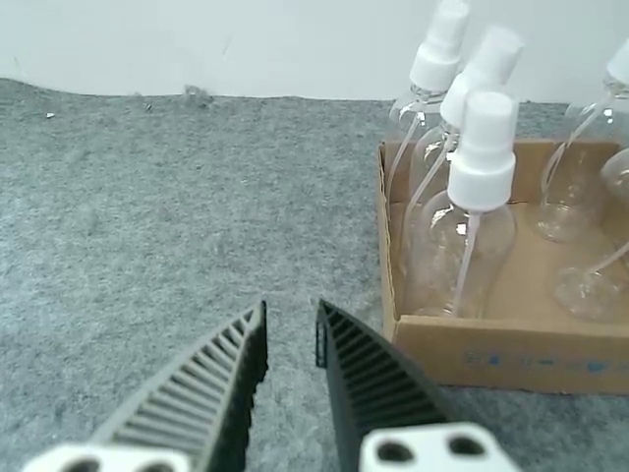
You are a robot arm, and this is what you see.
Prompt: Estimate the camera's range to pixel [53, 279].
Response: around 30.2 centimetres

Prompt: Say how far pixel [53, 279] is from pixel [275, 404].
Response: around 18.0 centimetres

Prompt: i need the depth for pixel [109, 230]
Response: around 33.2 centimetres

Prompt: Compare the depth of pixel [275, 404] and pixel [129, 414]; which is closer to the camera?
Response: pixel [129, 414]

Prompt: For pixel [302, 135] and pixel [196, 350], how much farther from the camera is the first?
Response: around 31.2 centimetres

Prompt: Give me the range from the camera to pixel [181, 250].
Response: around 31.7 centimetres

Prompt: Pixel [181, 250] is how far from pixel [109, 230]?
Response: around 6.1 centimetres

